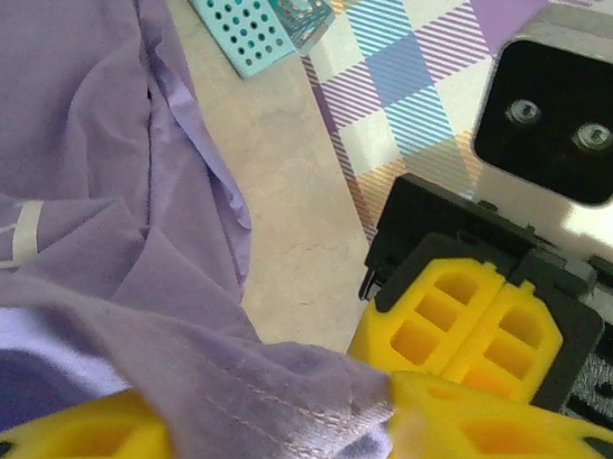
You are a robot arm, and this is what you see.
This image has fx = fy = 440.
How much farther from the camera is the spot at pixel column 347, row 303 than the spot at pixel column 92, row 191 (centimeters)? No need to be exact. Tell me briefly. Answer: 27 centimeters more distance.
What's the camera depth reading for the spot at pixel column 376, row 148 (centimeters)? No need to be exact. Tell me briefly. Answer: About 75 centimeters.
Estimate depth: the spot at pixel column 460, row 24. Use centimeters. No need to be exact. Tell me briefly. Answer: Around 66 centimeters.
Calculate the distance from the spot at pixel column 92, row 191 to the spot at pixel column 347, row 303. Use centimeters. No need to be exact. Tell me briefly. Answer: 36 centimeters
